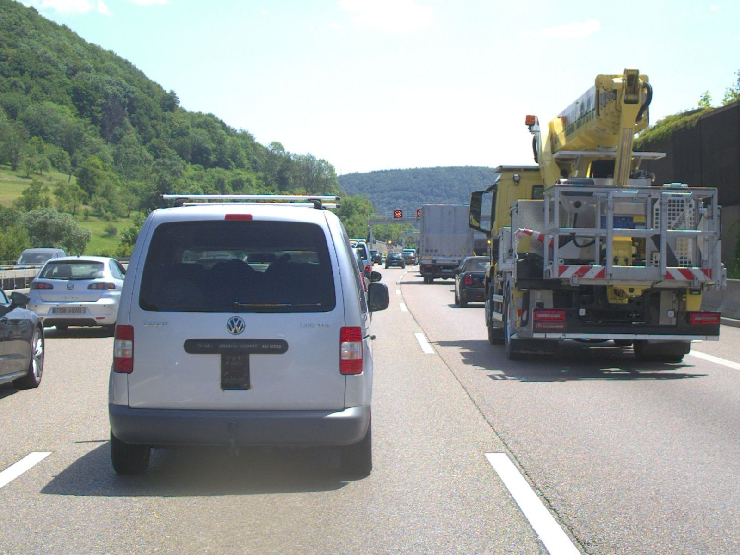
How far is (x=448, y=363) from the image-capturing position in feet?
70.6

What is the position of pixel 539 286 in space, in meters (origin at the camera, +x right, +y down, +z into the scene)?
(2.20, 0.11, 20.65)

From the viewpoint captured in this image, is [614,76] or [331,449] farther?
[614,76]

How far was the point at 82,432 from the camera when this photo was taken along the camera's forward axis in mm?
13196

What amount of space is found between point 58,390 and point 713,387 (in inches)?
289

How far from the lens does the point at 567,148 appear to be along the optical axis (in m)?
25.0

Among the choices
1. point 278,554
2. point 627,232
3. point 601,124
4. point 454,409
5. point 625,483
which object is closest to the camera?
point 278,554

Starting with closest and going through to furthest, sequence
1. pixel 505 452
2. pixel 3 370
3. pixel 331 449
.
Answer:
pixel 331 449
pixel 505 452
pixel 3 370

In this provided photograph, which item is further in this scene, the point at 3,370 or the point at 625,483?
the point at 3,370

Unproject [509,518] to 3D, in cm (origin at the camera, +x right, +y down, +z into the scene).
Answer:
(79, 137, 904)

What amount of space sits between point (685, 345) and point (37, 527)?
1412 centimetres

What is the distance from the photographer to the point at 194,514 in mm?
9145

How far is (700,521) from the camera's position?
8.93m

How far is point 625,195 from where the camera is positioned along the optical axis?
18.9 meters

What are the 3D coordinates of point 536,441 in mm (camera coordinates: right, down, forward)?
(1326, 1300, 12648)

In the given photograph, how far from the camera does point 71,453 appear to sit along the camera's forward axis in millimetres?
11750

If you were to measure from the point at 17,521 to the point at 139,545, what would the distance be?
1.06 meters

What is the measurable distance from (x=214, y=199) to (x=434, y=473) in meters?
2.38

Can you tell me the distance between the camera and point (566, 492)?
994 cm

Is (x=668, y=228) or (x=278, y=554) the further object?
(x=668, y=228)

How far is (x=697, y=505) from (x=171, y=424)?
10.5 feet

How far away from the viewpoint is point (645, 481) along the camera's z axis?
10.5 meters

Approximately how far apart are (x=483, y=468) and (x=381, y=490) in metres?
1.22
